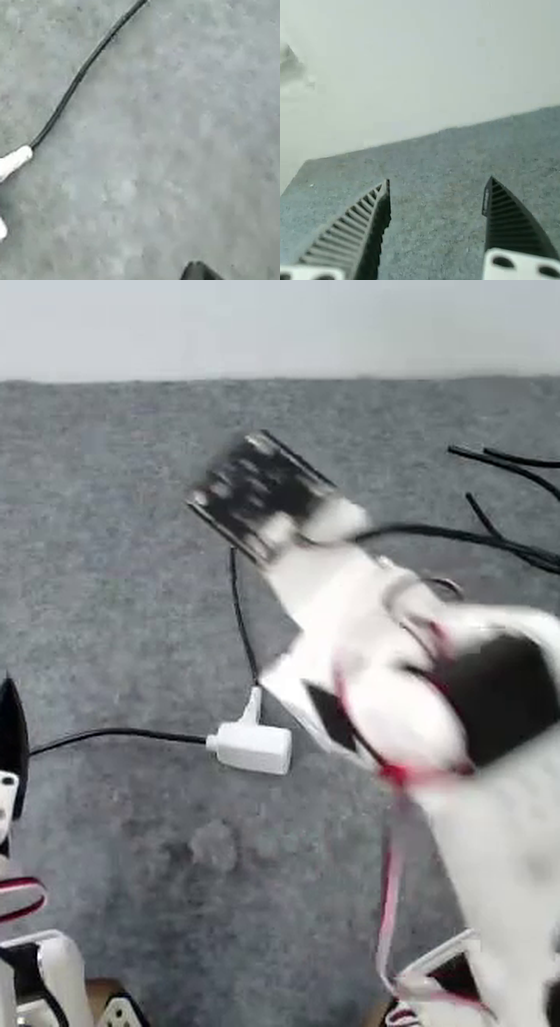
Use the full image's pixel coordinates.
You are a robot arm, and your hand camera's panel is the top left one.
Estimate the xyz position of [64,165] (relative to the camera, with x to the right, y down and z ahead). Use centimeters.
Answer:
(-4.1, 1.4, 32.9)

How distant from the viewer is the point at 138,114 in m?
0.35

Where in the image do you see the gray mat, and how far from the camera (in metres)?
(213, 60), 0.375 metres

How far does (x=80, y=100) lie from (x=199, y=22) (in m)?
0.09

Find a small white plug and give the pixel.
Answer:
[4,165]

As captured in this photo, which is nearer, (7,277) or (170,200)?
(7,277)

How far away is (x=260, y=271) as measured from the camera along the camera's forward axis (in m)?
0.35

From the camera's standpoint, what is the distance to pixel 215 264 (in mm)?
347

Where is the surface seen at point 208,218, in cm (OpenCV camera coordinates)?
(3.9, 4.4, 35.2)

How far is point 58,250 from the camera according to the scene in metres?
0.32

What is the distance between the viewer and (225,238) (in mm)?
352

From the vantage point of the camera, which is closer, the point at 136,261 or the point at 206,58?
the point at 136,261

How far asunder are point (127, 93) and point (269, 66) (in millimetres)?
93

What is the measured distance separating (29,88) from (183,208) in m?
0.11

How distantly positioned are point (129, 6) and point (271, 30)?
9.1 cm

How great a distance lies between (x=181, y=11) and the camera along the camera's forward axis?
1.233ft

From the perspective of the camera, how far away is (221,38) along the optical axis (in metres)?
0.38

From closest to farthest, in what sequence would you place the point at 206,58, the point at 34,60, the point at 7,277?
the point at 7,277
the point at 34,60
the point at 206,58

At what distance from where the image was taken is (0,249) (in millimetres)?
308
